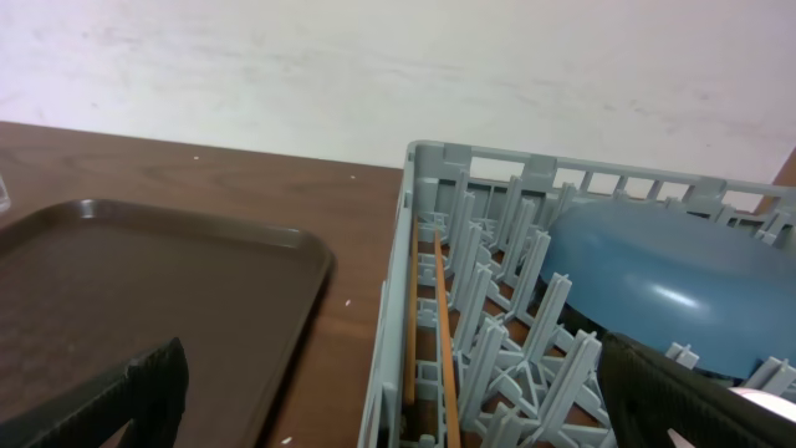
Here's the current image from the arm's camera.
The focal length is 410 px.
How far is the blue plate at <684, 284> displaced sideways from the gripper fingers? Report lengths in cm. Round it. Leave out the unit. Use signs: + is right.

18

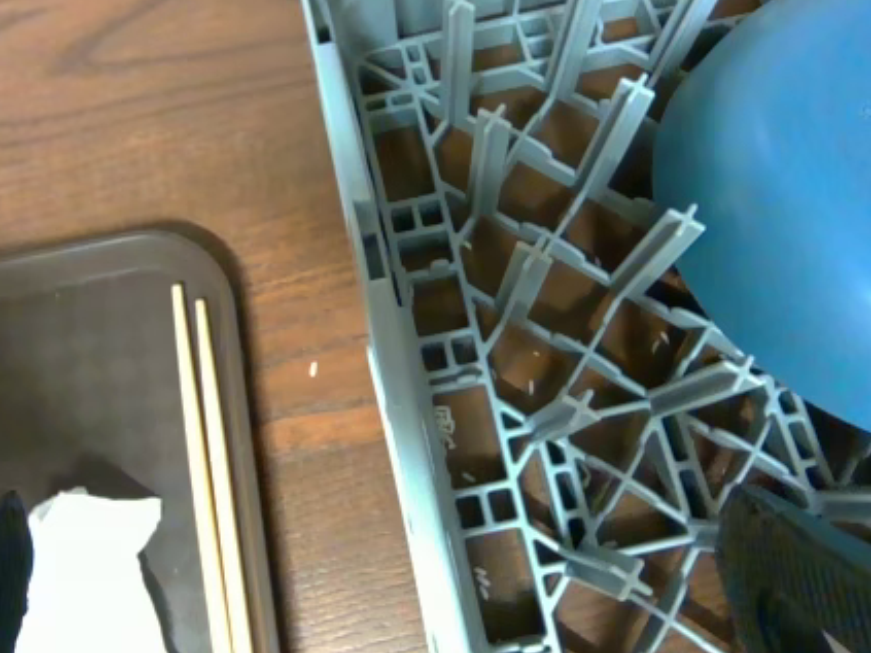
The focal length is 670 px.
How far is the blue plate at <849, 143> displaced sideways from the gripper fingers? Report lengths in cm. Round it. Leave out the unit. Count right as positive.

15

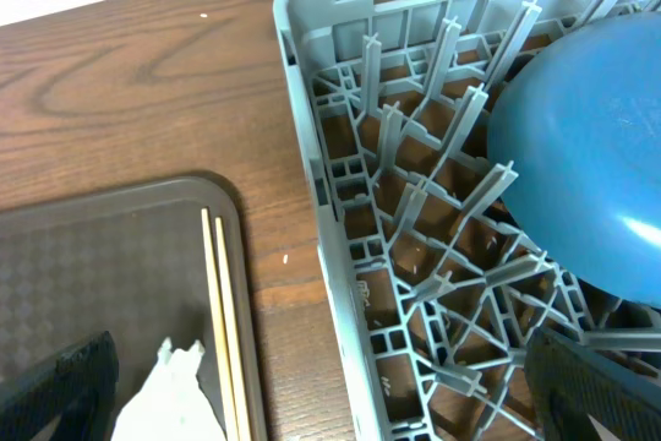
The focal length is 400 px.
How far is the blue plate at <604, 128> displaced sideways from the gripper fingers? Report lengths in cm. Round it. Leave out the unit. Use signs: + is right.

15

